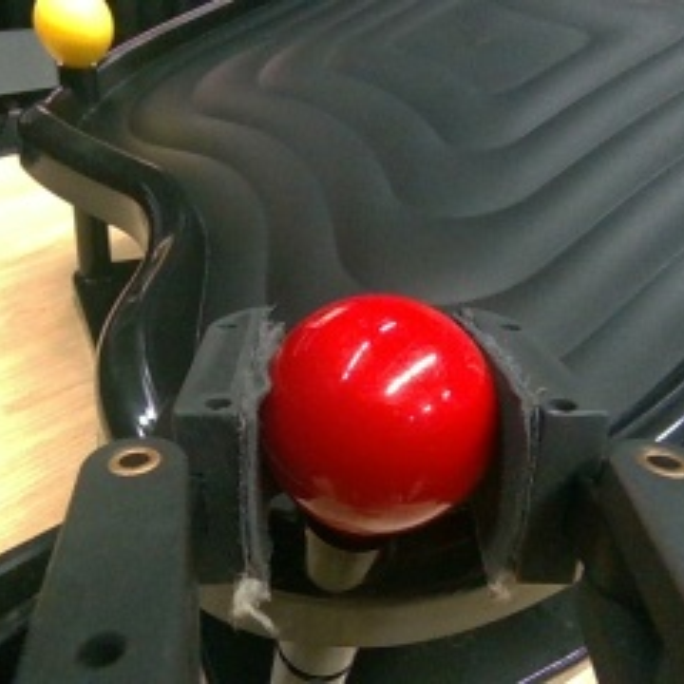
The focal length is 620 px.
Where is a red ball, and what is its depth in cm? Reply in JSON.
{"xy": [377, 406], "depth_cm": 7.9}
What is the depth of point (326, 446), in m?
0.080
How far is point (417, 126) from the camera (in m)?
0.202
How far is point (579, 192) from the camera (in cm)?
16.9
